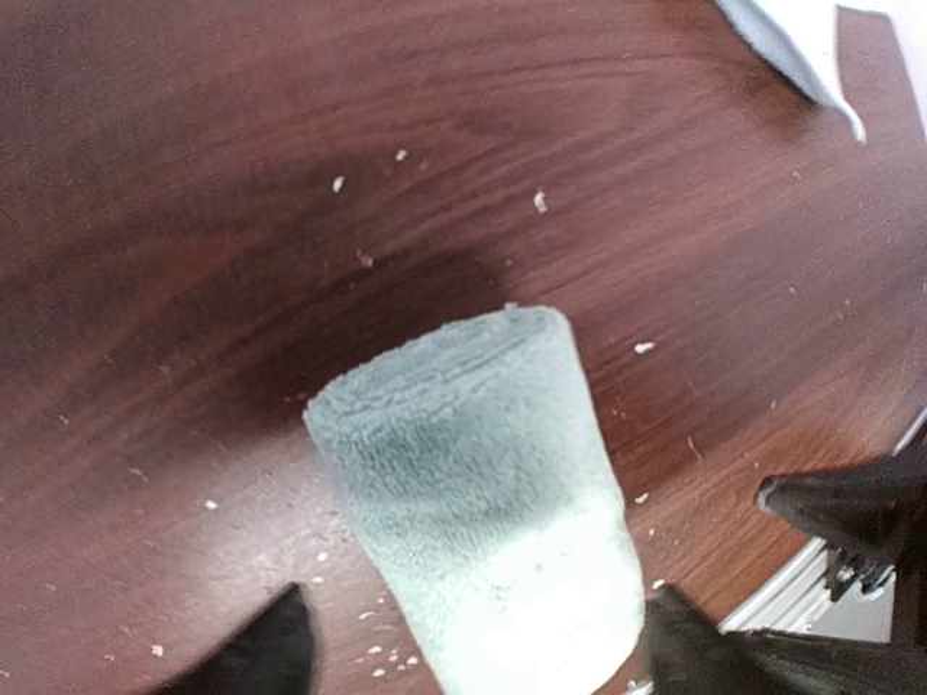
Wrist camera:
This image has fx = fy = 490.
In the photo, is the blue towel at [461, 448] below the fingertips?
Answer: No.
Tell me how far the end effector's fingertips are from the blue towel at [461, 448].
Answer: 3.7 centimetres.
